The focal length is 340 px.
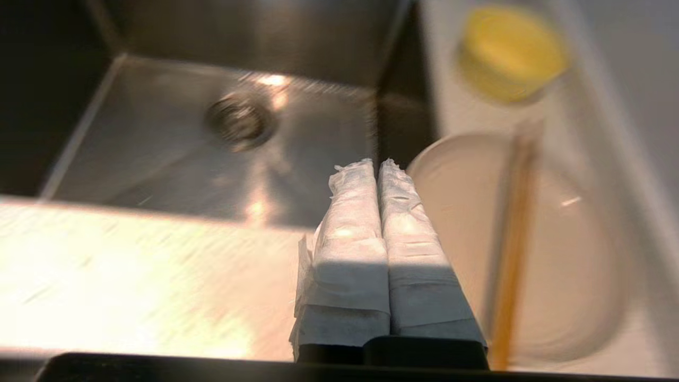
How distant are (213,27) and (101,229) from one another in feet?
1.473

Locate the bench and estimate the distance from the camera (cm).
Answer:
(133, 281), 23.3 cm

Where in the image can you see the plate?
[557, 254]

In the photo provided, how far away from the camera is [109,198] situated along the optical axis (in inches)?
19.75

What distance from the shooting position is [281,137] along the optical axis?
59.6 centimetres

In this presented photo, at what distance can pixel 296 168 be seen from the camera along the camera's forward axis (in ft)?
1.863

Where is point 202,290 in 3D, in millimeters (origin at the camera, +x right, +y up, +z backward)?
(-95, -68, -237)

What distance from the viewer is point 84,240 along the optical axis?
241 millimetres

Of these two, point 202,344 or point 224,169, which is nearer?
point 202,344

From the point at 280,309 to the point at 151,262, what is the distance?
0.097 m

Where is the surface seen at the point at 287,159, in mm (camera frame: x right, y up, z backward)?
(-89, 54, -574)

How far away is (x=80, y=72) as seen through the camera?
21.19 inches

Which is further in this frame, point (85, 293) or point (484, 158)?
point (484, 158)

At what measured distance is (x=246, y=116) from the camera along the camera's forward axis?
61.1cm

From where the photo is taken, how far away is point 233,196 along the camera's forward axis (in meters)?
0.528

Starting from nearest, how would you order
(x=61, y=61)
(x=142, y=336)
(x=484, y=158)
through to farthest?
(x=142, y=336) < (x=484, y=158) < (x=61, y=61)

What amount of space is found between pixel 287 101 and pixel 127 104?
0.276 metres

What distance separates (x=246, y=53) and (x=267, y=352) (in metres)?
0.544

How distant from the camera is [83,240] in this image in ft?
0.791
